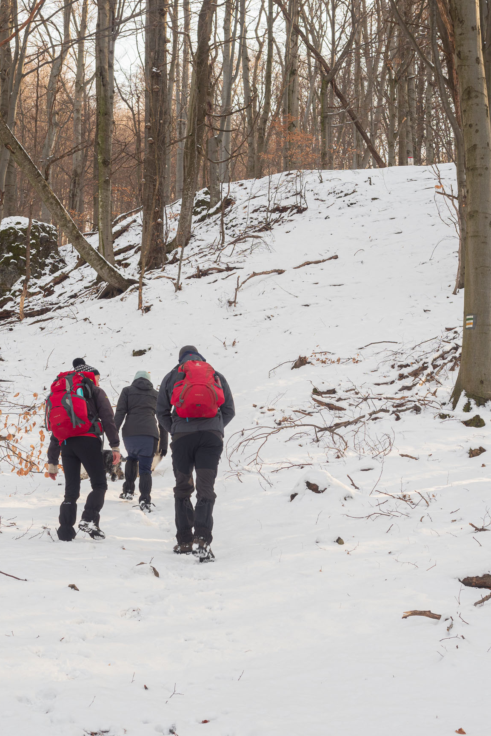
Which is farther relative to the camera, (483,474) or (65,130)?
(65,130)

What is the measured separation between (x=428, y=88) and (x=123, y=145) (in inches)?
560

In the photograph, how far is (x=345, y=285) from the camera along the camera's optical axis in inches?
503

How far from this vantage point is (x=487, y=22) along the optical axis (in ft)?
24.7

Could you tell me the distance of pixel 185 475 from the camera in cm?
501

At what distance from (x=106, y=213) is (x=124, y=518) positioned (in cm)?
1124

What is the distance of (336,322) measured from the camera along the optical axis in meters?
11.4

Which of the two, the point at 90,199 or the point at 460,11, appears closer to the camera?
the point at 460,11

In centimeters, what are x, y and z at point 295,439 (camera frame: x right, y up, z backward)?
(73, -104, -771)

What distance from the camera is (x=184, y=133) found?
89.7 feet

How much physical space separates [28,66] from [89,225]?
903cm

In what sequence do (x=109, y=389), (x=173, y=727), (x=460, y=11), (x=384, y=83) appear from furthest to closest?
(x=384, y=83) → (x=109, y=389) → (x=460, y=11) → (x=173, y=727)

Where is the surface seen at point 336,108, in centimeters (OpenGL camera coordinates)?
(394, 1127, -2341)

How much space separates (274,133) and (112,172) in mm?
10901

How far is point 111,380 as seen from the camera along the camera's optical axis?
1105cm

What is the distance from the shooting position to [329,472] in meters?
6.29

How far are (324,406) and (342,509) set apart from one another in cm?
315

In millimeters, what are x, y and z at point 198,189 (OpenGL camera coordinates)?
(-1881, 7077, -21209)

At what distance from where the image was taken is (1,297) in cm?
1669

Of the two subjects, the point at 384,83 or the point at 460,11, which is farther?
the point at 384,83

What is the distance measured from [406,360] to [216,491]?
14.1 ft

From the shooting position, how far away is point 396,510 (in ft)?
16.7

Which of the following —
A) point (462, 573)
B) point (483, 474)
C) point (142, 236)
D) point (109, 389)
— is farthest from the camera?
point (142, 236)
